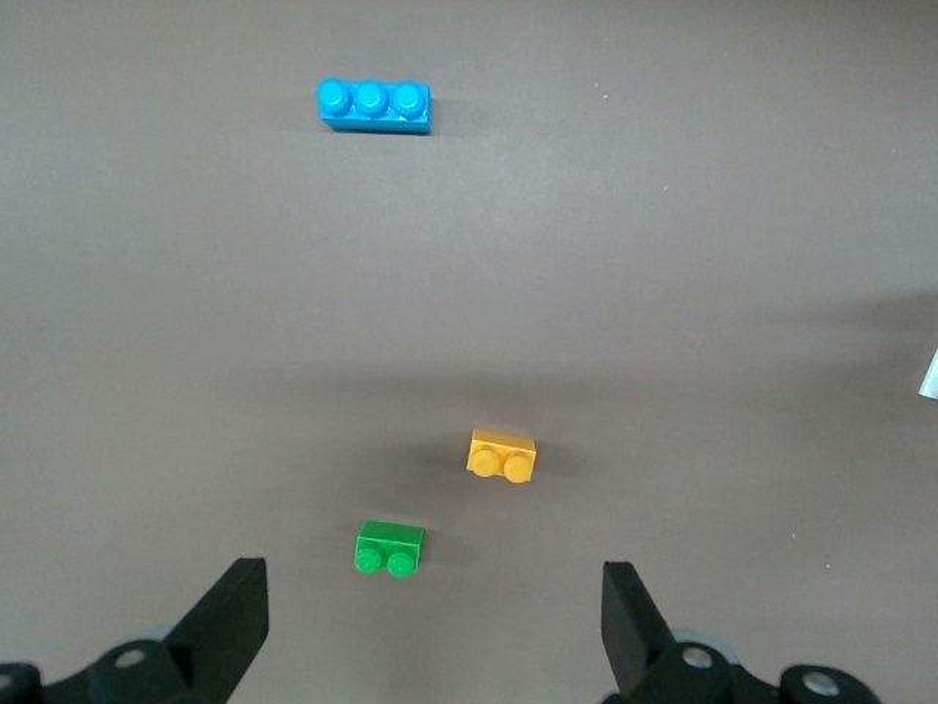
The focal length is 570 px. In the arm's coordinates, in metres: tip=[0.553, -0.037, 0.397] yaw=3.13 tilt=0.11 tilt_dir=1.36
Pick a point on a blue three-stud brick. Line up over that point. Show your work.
Blue three-stud brick: pixel (370, 106)
Going straight down, the gripper lands at: (472, 340)
Error right in the image: about -0.082 m
Error up in the image: about 0.209 m
Image right, in the arm's axes = (cos(yaw), sin(yaw)) = (cos(3.13), sin(3.13)) = (-1.000, 0.012)
Image up, in the arm's axes = (-sin(yaw), cos(yaw)) = (-0.012, -1.000)
Move = error right * image right + error up * image up = -0.082 * (-1.000, 0.012) + 0.209 * (-0.012, -1.000) = (0.079, -0.210) m
New position = tip + move = (0.553, -0.037) + (0.079, -0.210) = (0.632, -0.247) m
Length of the move = sqrt(0.079^2 + (-0.210)^2) = 0.224 m
Lined up before the move (within 0.02 m)? 0.224 >= 0.02, so no
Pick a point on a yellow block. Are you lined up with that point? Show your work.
Yellow block: pixel (496, 453)
Going straight down, the gripper lands at: (472, 340)
Error right in the image: about 0.022 m
Error up in the image: about -0.102 m
Image right, in the arm's axes = (cos(yaw), sin(yaw)) = (cos(3.13), sin(3.13)) = (-1.000, 0.012)
Image up, in the arm's axes = (-sin(yaw), cos(yaw)) = (-0.012, -1.000)
Move = error right * image right + error up * image up = 0.022 * (-1.000, 0.012) + (-0.102) * (-0.012, -1.000) = (-0.021, 0.102) m
New position = tip + move = (0.553, -0.037) + (-0.021, 0.102) = (0.532, 0.065) m
Length of the move = sqrt((-0.021)^2 + 0.102^2) = 0.104 m
Lined up (within 0.02 m)? 0.104 >= 0.02, so no
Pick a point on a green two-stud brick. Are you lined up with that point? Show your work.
Green two-stud brick: pixel (389, 546)
Going straight down, the gripper lands at: (472, 340)
Error right in the image: about -0.084 m
Error up in the image: about -0.196 m
Image right, in the arm's axes = (cos(yaw), sin(yaw)) = (cos(3.13), sin(3.13)) = (-1.000, 0.012)
Image up, in the arm's axes = (-sin(yaw), cos(yaw)) = (-0.012, -1.000)
Move = error right * image right + error up * image up = -0.084 * (-1.000, 0.012) + (-0.196) * (-0.012, -1.000) = (0.086, 0.195) m
New position = tip + move = (0.553, -0.037) + (0.086, 0.195) = (0.639, 0.158) m
Length of the move = sqrt(0.086^2 + 0.195^2) = 0.213 m
Lined up (within 0.02 m)? 0.213 >= 0.02, so no
